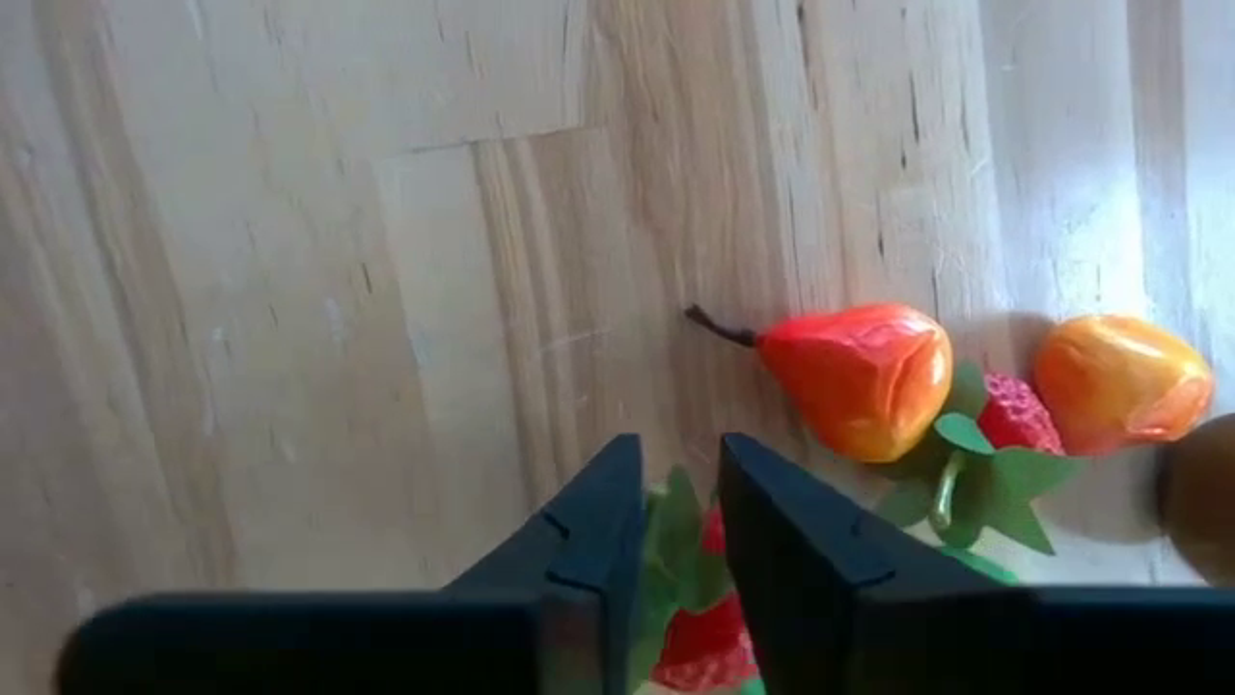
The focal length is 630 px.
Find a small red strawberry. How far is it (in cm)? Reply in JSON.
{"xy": [699, 628], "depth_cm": 11.1}
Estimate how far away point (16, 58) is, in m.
0.09
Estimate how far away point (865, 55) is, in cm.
13.4
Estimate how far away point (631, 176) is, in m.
0.12
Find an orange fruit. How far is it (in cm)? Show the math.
Position in the image: (1118, 379)
Edges: (1108, 316), (1135, 444)
Size in pixels = √((1135 − 1108)² + (444 − 316)²) = 131 px
Real size ≈ 2.9 cm
Distance from the camera = focal length × real size / size in pixels = 630 × 2.9 / 131 = 13.9 cm
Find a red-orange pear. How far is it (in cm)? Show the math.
Position in the image: (861, 377)
Edges: (818, 313), (821, 440)
Size in pixels = √((821 − 818)² + (440 − 313)²) = 127 px
Real size ≈ 2.4 cm
Distance from the camera = focal length × real size / size in pixels = 630 × 2.4 / 127 = 11.9 cm
